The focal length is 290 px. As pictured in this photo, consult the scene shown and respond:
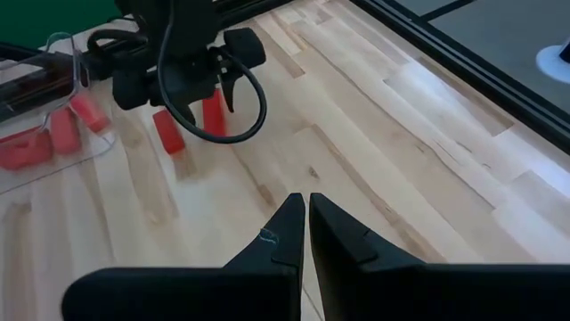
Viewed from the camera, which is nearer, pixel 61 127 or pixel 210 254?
pixel 210 254

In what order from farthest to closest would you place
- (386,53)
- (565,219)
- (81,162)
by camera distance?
(386,53) → (81,162) → (565,219)

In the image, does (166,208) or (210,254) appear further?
(166,208)

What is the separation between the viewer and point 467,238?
1.023ft

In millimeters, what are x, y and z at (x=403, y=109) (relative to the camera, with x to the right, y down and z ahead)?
(173, -71, 417)

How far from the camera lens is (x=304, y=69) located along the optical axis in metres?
0.482

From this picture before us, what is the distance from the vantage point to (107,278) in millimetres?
34

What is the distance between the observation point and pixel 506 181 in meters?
0.342

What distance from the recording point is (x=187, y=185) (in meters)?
0.384

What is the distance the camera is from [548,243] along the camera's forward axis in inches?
11.85

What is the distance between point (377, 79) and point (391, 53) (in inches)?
2.79

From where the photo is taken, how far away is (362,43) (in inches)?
19.85

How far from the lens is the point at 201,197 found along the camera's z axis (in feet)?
1.220

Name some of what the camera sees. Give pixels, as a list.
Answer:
- clear bin [76,160]

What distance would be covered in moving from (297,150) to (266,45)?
0.241 metres

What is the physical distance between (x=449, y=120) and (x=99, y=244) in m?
0.483

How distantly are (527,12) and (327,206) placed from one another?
2483 mm

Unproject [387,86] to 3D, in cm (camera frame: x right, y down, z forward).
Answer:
(15.9, -11.0, 44.2)
